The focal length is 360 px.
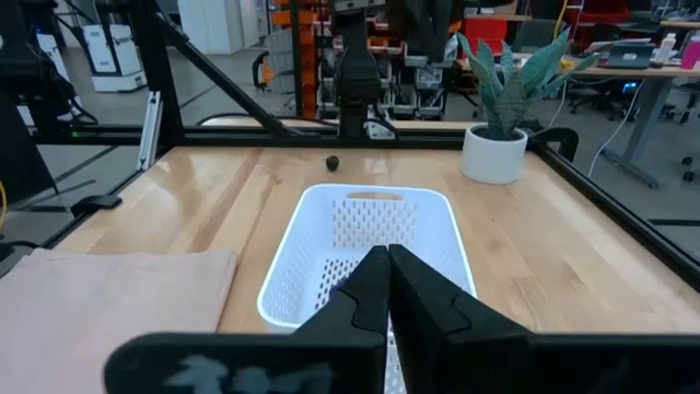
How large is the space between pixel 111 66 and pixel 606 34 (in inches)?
244.49

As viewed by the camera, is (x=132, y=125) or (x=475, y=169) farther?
(x=132, y=125)

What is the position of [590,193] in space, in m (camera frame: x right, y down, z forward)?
(0.382, -0.011, 0.564)

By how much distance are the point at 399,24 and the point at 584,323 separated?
34.0cm

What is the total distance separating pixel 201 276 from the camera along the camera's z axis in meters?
0.38

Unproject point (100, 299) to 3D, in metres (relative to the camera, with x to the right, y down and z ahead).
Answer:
(-0.254, 0.100, 0.351)

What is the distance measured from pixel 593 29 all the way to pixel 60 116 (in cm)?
545.9

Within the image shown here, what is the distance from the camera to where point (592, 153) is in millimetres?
3366

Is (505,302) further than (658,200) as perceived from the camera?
No

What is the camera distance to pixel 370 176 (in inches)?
24.53

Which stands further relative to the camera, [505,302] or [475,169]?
[475,169]

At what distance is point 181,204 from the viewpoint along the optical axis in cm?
52.8

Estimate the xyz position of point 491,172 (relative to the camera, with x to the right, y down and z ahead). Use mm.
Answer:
(236, -47, 599)

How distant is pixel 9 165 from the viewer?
2.10 metres

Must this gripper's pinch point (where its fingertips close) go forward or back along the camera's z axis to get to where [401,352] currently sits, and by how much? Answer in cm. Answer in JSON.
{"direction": "back", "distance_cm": 2.4}

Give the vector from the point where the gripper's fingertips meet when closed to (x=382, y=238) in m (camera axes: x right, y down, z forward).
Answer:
(0.024, 0.026, 0.304)

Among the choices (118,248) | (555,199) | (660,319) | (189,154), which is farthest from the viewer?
(189,154)

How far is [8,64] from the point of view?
2.062 feet

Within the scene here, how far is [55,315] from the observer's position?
1.082 feet

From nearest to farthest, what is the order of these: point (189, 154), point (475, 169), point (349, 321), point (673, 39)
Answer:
point (349, 321) → point (475, 169) → point (189, 154) → point (673, 39)

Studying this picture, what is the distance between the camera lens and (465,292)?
0.237 ft

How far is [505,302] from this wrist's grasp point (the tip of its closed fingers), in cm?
30.9

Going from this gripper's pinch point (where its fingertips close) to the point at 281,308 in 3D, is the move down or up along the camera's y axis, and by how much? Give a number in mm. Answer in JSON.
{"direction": "down", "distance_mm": 70}

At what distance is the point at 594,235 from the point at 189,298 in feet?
1.67

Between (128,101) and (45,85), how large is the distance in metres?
4.26

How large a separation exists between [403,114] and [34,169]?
2.46 metres

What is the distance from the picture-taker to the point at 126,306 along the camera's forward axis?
343mm
